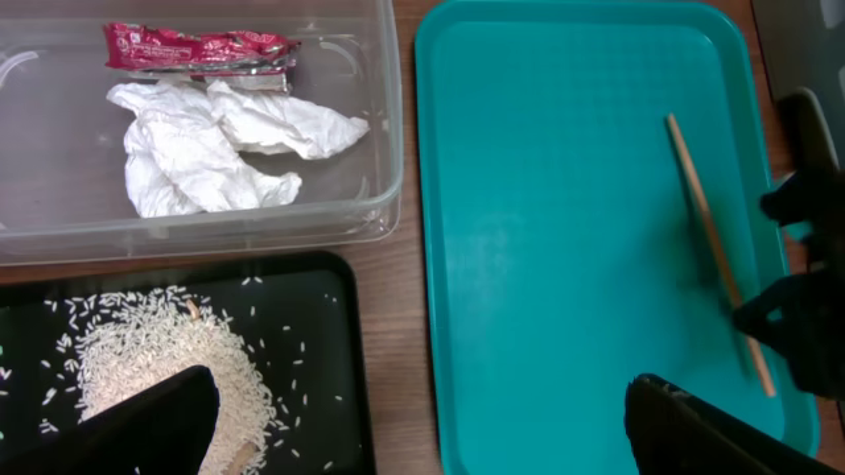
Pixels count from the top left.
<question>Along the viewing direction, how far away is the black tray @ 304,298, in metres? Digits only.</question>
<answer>0.323</answer>
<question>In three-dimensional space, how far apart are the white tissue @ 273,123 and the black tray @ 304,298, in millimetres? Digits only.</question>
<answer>129</answer>
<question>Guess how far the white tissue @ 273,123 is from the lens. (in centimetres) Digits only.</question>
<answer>29.8</answer>
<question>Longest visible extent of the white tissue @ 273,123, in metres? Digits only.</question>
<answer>0.098</answer>
